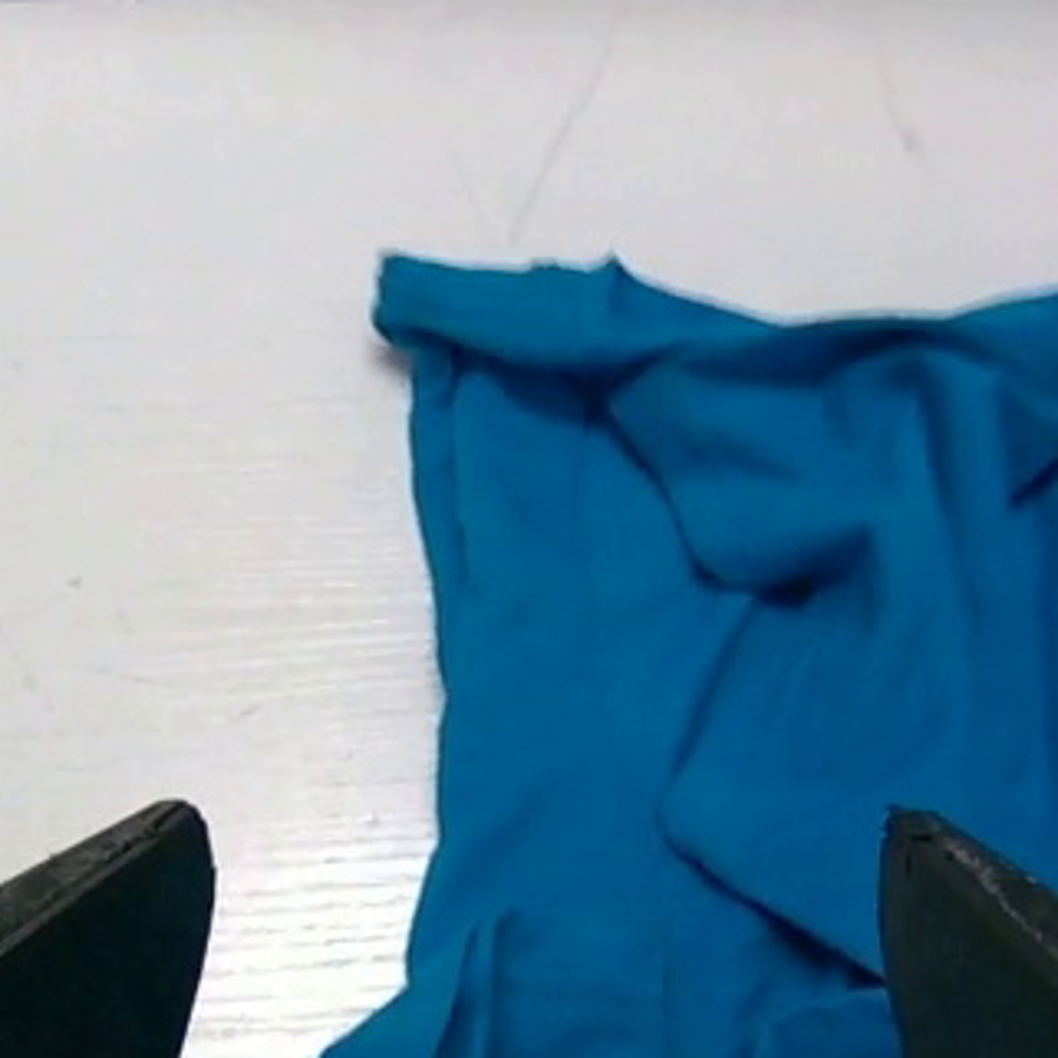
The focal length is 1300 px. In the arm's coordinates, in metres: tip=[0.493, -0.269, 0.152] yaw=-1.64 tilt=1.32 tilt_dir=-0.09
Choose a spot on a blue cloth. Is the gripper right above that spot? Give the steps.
Blue cloth: at (782, 581)
Where the gripper would land: (522, 1025)
Offset right in the picture ≈ 0.055 m
Offset up in the picture ≈ 0.097 m
Picture right, in the arm's axes = (cos(yaw), sin(yaw)) = (cos(-1.64), sin(-1.64)) = (-0.069, -0.998)
Picture up, in the arm's axes = (-sin(yaw), cos(yaw)) = (0.998, -0.069)
Move = offset right × picture right + offset up × picture up = 0.055 × (-0.069, -0.998) + 0.097 × (0.998, -0.069) = (0.093, -0.062) m
New position = tip + move = (0.493, -0.269) + (0.093, -0.062) = (0.586, -0.331) m
Length of the move = √(0.093² + (-0.062)²) = 0.112 m
Lined up (within 0.02 m)? 0.112 ≥ 0.02, so no
